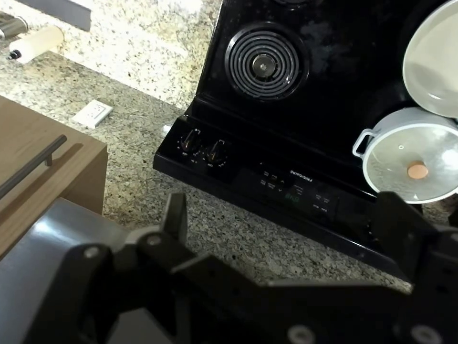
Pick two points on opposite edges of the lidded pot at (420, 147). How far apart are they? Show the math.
Actual size: about 25.3 cm
Edge pixels: (394, 112), (438, 200)
Apparent size = sqrt((438 - 394)^2 + (200 - 112)^2) = 98 px
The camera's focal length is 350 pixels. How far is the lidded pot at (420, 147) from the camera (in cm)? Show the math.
Depth = focal length * actual size / apparent size = 350 * 25.3 / 98 = 90.4 cm
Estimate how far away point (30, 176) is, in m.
0.49
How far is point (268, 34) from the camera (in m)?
0.91
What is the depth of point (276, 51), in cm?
92.9
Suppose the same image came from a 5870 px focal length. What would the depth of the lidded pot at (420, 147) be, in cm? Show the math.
Depth = focal length * actual size / apparent size = 5870 * 25.3 / 98 = 1515.4 cm
